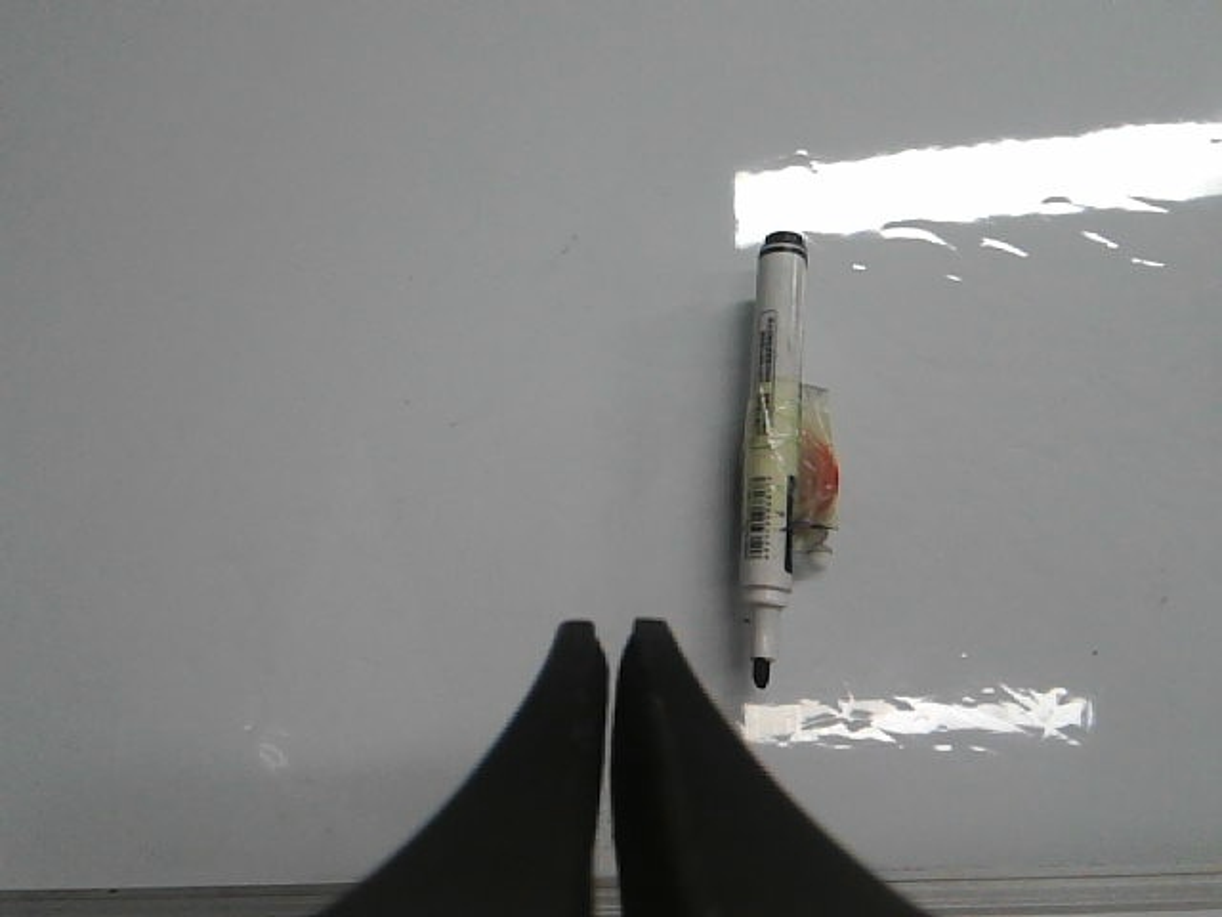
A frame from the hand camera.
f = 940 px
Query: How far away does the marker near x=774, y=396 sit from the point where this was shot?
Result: 27 cm
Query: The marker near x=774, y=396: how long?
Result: 13 cm
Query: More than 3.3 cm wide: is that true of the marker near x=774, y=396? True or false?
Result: false
